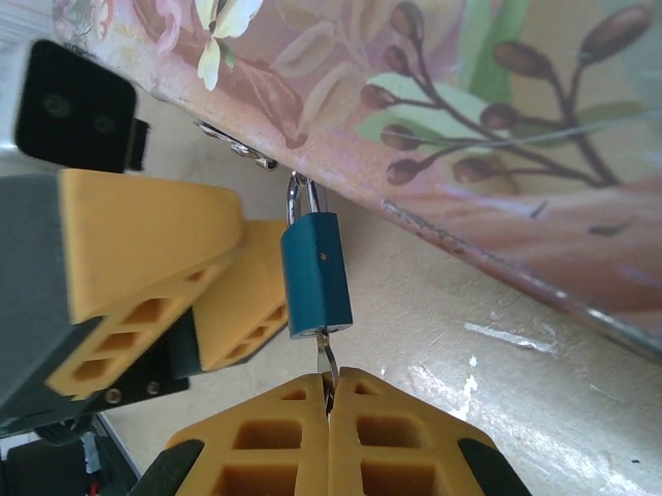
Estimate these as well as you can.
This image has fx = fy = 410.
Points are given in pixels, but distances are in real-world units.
Give me the direct distance from point (x=65, y=303) to point (x=125, y=188). Tell me briefly. -> The Euclidean distance from point (x=65, y=303) to point (x=125, y=188) measures 0.026 m.
Please report the distance between the lens and point (x=65, y=303). Tell me briefly. -> Measured from the camera, point (x=65, y=303) is 0.077 m away.
How far is point (x=200, y=223) from me, looking through this camera? Tell me briefly. -> The distance between the lens and point (x=200, y=223) is 0.095 m.
Range to point (x=168, y=203)? Use a full sentence. -> Relative to the camera, point (x=168, y=203) sits at a depth of 0.091 m.
Give the depth of point (x=292, y=363) relative to the camera. Tell me briefly. -> Point (x=292, y=363) is at a depth of 0.186 m.
Do you think point (x=562, y=315) or point (x=125, y=188) is closer to the camera? Use a full sentence. -> Between point (x=125, y=188) and point (x=562, y=315), the nearer to the camera turns out to be point (x=125, y=188).
Find the depth of point (x=621, y=373). Tell me briefly. -> In camera coordinates, point (x=621, y=373) has a depth of 0.099 m.
I need the actual distance from point (x=621, y=373) to point (x=292, y=363), not the on-screen one. Tell me briefly. -> The estimated distance from point (x=292, y=363) to point (x=621, y=373) is 0.127 m.
